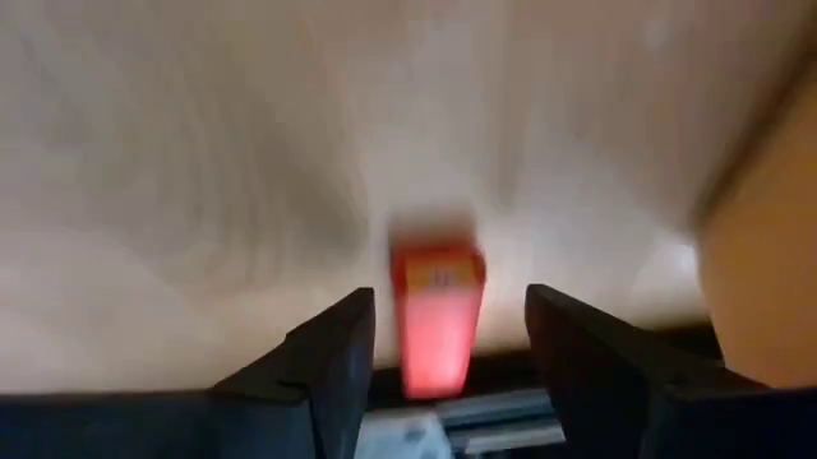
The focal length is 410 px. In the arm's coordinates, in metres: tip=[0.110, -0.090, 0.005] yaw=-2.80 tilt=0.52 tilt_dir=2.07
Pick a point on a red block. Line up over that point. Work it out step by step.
Red block: pixel (435, 318)
Going straight down, the gripper lands at: (451, 301)
Error right in the picture ≈ -0.004 m
Error up in the picture ≈ -0.005 m
Picture right, in the arm's axes = (cos(yaw), sin(yaw)) = (cos(-2.80), sin(-2.80)) = (-0.942, -0.335)
Picture up, in the arm's axes = (-sin(yaw), cos(yaw)) = (0.335, -0.942)
Move = error right × picture right + error up × picture up = -0.004 × (-0.942, -0.335) + (-0.005) × (0.335, -0.942) = (0.002, 0.006) m
Goal = tip + move = (0.110, -0.090) + (0.002, 0.006) = (0.112, -0.084) m
Distance to move = √(0.002² + 0.006²) = 0.006 m
Lined up before the move (within 0.02 m)? 0.006 < 0.02, so yes
